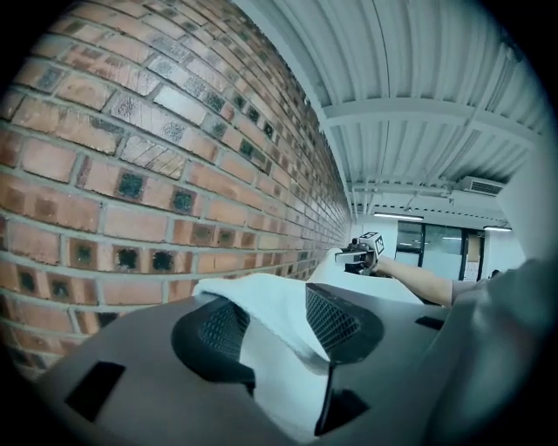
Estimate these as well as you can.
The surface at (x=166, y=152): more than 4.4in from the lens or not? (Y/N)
Y.
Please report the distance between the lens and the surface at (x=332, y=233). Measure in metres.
1.363m.
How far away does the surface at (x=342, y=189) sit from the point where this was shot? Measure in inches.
66.0in.
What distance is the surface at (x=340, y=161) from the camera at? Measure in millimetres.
1474mm.
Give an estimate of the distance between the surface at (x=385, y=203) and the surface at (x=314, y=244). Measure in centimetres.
346.8cm.
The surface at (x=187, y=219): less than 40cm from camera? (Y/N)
Y.
